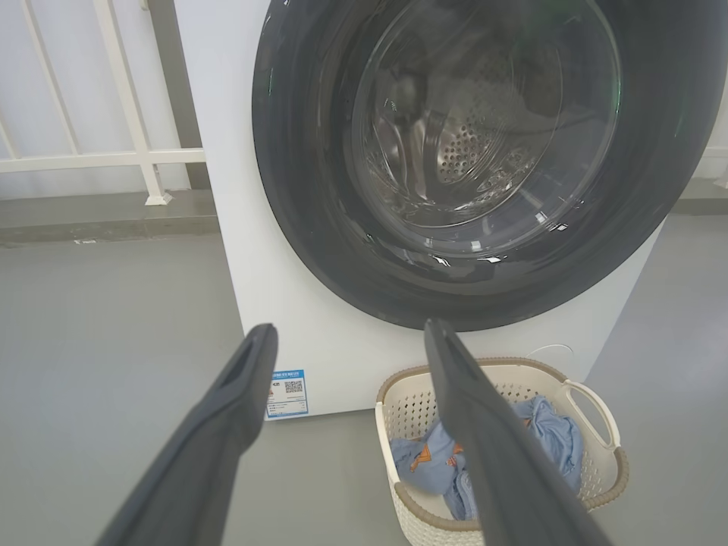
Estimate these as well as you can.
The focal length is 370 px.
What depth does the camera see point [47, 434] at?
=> 0.572 m
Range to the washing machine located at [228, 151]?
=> 0.359 m
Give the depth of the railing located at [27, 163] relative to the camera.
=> 1.058 m
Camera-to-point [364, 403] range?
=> 0.595 m
